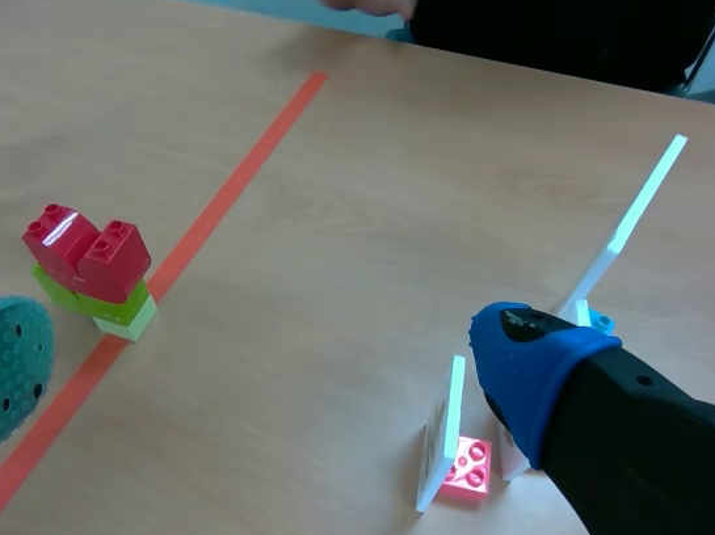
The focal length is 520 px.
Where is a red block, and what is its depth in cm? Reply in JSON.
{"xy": [467, 480], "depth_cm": 30.1}
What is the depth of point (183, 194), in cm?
46.9
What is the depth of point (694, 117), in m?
0.52
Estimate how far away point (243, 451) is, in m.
0.34
